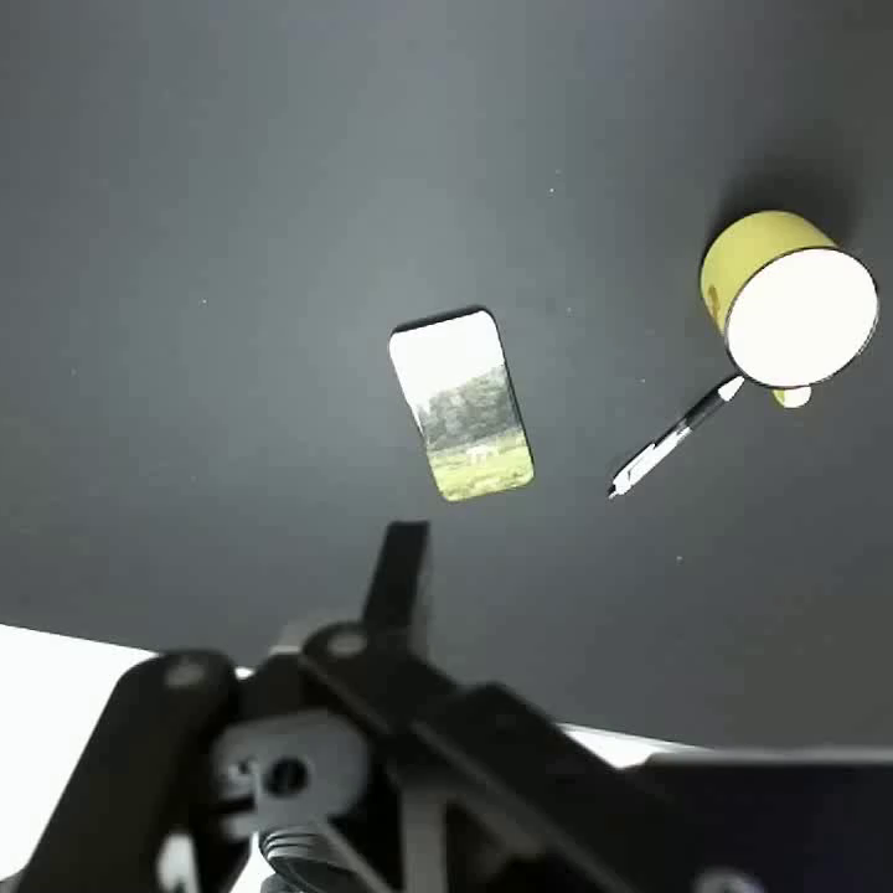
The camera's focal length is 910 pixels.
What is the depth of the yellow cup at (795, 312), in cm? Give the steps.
Actual span ≈ 11.8 cm
Endpoints: (719, 235), (847, 364)
Span in the image = √((847 − 719)² + (364 − 235)²) = 182 px
Depth = focal length × actual span / span in the image = 910 × 11.8 / 182 = 59.0 cm
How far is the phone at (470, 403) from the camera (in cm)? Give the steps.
Actual span ≈ 7.5 cm
Endpoints: (414, 419), (512, 393)
Span in the image = √((512 − 414)² + (419 − 393)²) = 101 px
Depth = focal length × actual span / span in the image = 910 × 7.5 / 101 = 67.6 cm
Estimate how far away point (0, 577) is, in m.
0.733
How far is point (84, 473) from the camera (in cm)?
68.3
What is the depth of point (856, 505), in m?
0.760
